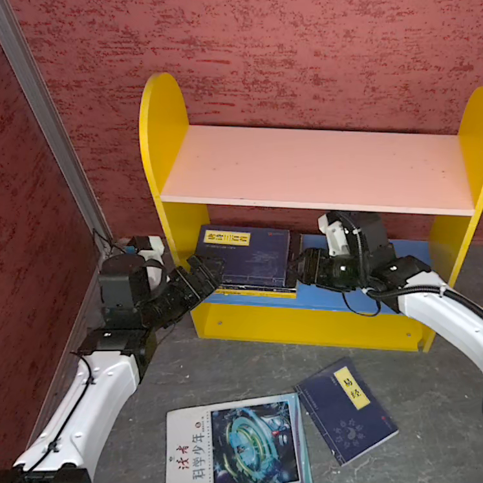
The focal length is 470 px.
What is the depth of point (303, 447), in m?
0.887
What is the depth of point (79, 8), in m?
0.845
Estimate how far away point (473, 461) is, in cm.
88.0
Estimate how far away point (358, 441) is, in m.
0.888
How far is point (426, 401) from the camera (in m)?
0.960
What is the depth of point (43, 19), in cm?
85.9
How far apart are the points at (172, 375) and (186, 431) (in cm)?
13.8
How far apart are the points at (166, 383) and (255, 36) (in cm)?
70.5
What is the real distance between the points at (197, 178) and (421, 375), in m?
0.614
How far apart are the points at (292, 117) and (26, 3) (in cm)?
51.8
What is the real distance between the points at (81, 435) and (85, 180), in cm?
83.4
